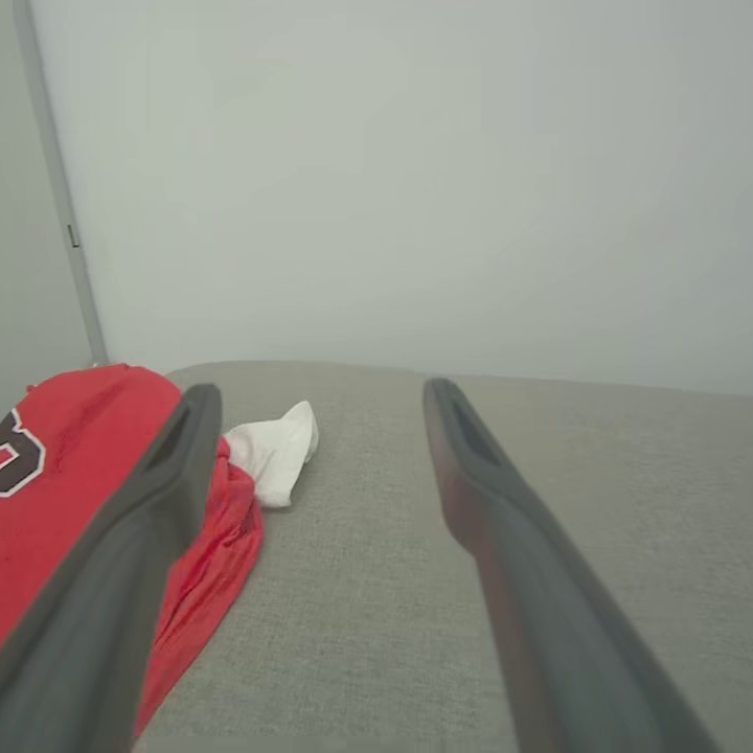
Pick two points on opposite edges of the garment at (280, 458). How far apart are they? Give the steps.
Actual size ≈ 5.0 cm
Opposite edges: (247, 471), (317, 445)
Size in the image = √((317 − 247)² + (471 − 445)²) = 75 px
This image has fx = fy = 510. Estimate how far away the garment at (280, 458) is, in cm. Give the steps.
Depth = focal length × actual size ÷ size in the image = 510 × 5.0 ÷ 75 = 34.0 cm
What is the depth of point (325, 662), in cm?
24.2
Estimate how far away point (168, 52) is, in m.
0.658
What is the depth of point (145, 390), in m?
0.384
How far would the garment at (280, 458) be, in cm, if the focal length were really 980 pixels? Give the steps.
Depth = focal length × actual size ÷ size in the image = 980 × 5.0 ÷ 75 = 65.3 cm
